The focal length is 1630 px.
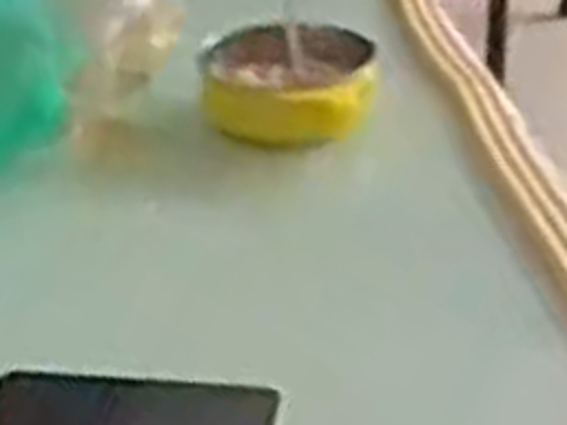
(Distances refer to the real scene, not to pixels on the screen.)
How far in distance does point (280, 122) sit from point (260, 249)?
87mm

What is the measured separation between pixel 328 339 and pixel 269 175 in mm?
162

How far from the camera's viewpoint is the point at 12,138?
106.4cm

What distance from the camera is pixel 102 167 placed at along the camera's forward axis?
1.077 metres

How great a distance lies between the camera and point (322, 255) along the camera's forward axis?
1059mm

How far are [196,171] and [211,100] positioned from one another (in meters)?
0.051

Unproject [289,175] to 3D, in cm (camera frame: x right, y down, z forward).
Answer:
(0.4, -2.4, 107.1)

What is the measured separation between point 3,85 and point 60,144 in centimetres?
5.7

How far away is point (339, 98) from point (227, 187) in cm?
10.2

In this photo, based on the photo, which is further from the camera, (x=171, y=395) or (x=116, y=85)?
(x=116, y=85)

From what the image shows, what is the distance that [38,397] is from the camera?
2.526 ft

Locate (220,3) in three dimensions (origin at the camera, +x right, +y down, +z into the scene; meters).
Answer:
(-0.051, -0.169, 1.321)

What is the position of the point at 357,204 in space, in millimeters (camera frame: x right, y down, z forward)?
(48, -5, 1066)

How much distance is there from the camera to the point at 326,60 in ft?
3.575

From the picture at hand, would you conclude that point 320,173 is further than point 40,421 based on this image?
Yes

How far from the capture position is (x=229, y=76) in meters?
1.078

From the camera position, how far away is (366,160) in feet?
3.544

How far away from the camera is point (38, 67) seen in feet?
3.540

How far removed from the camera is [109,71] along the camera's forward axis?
1.019 m

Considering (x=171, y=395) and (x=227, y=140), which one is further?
(x=227, y=140)

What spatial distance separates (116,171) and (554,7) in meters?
1.353
